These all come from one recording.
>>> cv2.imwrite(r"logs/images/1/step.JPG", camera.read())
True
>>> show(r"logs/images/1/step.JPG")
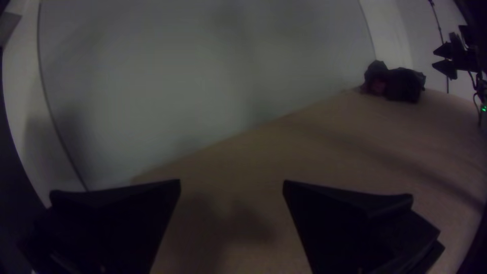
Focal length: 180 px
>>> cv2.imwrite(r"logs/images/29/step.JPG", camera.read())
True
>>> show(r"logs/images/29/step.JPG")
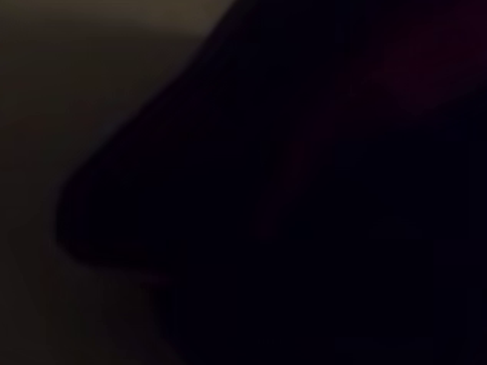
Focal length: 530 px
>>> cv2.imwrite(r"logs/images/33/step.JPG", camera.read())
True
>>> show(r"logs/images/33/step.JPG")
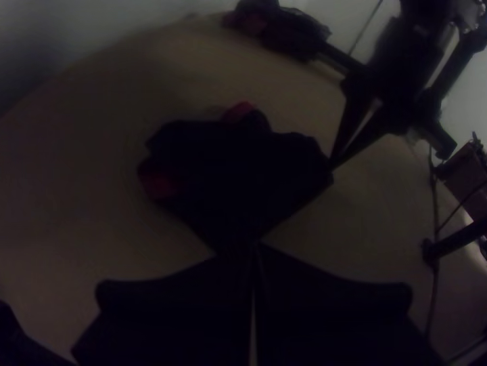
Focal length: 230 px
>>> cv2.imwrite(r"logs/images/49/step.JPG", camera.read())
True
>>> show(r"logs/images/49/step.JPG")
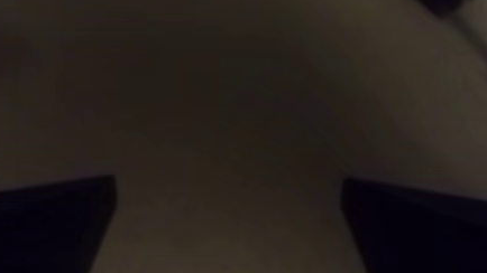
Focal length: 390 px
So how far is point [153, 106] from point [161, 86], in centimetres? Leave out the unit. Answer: 2.4
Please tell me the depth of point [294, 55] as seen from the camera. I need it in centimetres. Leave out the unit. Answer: 41.3
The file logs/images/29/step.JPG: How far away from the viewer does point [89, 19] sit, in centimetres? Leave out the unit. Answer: 27.5
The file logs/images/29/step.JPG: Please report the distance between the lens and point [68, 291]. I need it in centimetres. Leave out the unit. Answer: 19.6
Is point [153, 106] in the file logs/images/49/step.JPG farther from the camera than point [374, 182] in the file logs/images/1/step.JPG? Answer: Yes.
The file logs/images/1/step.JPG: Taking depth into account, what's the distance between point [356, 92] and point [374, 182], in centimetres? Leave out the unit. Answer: 51.1
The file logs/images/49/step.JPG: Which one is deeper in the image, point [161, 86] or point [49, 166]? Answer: point [161, 86]
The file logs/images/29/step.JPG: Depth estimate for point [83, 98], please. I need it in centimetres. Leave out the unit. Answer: 24.6
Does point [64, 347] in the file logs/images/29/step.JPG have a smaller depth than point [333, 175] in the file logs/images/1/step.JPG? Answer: Yes.
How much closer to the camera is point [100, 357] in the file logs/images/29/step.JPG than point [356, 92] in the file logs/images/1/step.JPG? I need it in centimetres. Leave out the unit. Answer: 34.7
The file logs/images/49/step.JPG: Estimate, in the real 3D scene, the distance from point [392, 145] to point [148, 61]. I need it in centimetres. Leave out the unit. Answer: 26.0
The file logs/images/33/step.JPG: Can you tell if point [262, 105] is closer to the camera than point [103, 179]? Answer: No.
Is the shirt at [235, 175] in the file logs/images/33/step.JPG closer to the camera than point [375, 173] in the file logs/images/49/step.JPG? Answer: Yes.
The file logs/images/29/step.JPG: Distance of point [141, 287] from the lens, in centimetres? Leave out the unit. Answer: 20.8
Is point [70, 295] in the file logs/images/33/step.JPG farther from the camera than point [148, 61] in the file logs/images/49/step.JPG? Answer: No.
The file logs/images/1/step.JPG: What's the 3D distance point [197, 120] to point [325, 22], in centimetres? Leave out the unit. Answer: 79.3
